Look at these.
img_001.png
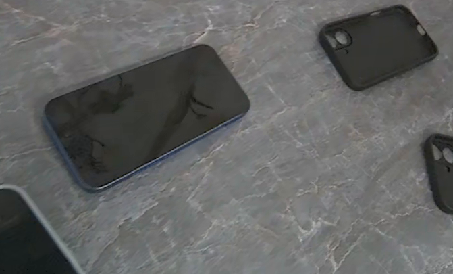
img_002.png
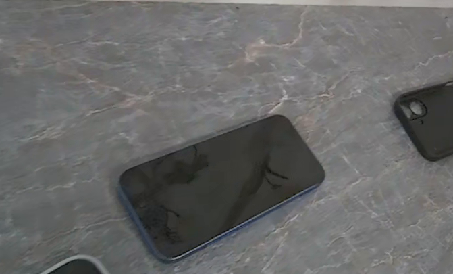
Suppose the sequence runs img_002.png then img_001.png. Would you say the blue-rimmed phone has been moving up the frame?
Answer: Yes
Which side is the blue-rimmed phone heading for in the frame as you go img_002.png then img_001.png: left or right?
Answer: Left
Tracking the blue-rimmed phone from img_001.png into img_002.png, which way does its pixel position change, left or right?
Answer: Right
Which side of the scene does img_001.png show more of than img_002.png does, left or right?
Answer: Right
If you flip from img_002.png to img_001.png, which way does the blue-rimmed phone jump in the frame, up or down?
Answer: Up
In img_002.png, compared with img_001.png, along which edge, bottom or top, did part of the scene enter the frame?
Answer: Top
